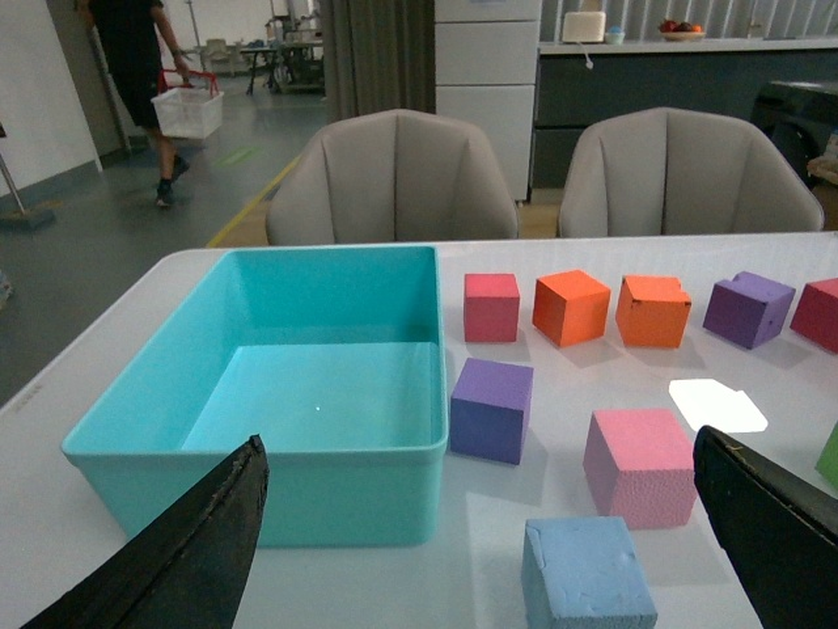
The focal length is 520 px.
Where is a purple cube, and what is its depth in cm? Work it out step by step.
Pixel: (492, 392)
Opposite edges: (482, 456), (497, 362)
Size in pixels = √((497 − 482)² + (456 − 362)²) = 95 px
Real size ≈ 7.9 cm
Depth = focal length × real size ÷ size in pixels = 520 × 7.9 ÷ 95 = 43.2 cm
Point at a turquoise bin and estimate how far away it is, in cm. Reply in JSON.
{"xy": [307, 347], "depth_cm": 59.7}
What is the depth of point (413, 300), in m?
0.612
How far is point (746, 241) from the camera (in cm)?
83.6
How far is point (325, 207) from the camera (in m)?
1.059
